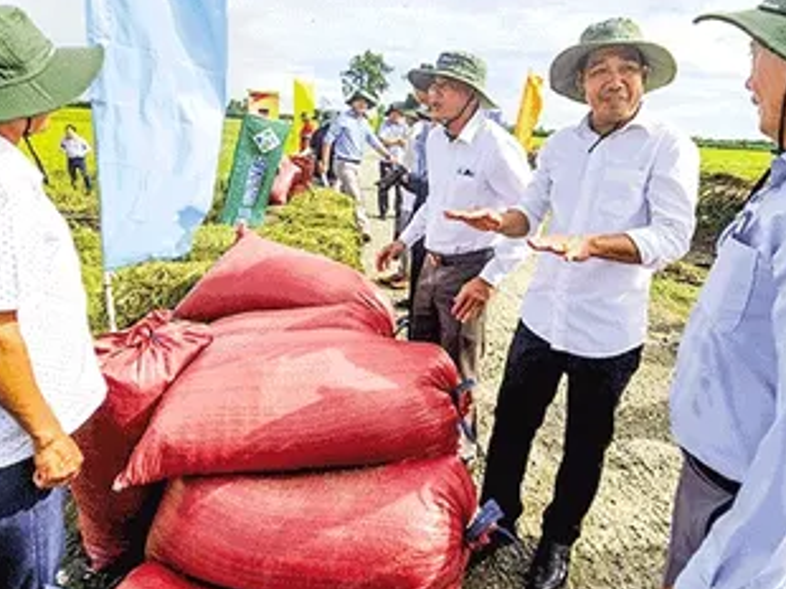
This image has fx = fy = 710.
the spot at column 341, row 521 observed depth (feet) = 5.0
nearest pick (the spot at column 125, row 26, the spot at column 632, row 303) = spot at column 632, row 303
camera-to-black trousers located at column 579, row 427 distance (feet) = 6.9
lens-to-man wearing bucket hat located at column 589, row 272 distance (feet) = 6.7
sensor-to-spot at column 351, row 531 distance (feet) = 5.0
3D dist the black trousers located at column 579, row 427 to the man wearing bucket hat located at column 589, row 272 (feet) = 1.5
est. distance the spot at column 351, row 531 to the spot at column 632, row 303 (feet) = 3.4
